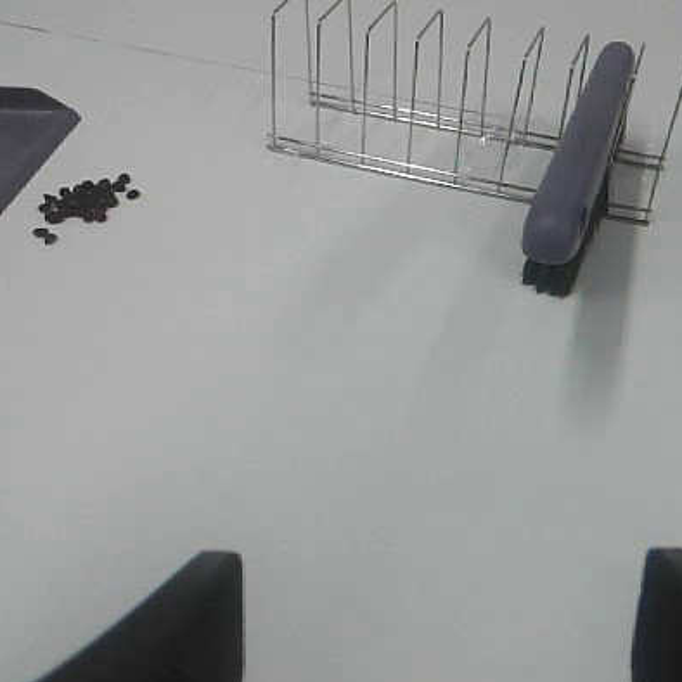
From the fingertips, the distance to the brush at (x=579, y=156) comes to 389 millimeters.
